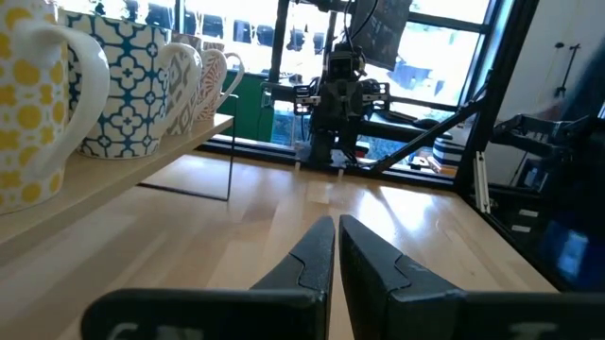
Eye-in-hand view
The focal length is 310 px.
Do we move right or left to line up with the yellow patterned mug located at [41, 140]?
Left, as far as I can tell.

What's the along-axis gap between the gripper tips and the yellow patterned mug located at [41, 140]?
Approx. 56 mm.

